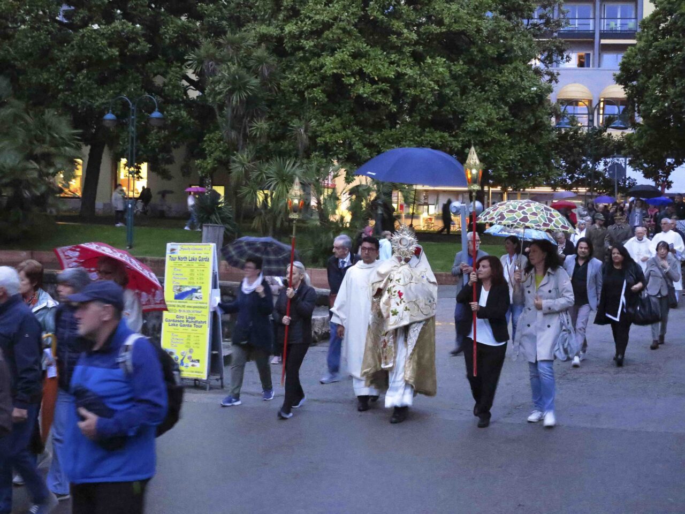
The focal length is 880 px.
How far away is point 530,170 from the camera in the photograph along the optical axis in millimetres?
29969

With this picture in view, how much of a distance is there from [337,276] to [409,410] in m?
3.20

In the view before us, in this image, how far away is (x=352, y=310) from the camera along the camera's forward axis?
9.48 metres

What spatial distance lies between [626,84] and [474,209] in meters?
27.5

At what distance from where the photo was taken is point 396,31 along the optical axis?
91.4 ft

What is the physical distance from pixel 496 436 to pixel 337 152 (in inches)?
783

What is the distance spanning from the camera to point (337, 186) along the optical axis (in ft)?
79.4

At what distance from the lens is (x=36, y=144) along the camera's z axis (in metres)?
27.0

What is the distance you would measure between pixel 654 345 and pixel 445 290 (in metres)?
8.30

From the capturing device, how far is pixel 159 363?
12.5 feet

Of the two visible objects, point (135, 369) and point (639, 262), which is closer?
point (135, 369)

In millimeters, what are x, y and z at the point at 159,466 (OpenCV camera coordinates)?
(-1421, 1625, 6855)

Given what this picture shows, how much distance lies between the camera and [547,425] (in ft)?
26.3

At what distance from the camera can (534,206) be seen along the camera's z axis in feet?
28.3

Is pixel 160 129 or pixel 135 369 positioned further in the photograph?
pixel 160 129

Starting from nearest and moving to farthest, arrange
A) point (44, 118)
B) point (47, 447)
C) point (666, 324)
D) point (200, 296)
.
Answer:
point (47, 447) < point (200, 296) < point (666, 324) < point (44, 118)

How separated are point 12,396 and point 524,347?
15.5ft

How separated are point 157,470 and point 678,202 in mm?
25895

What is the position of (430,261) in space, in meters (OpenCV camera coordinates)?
(2.42, 0.11, 24.19)

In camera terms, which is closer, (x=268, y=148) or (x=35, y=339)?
(x=35, y=339)

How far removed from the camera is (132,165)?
28172 millimetres

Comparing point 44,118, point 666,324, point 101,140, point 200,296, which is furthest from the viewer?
point 101,140

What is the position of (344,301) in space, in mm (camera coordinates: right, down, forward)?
(20, 480, 9578)
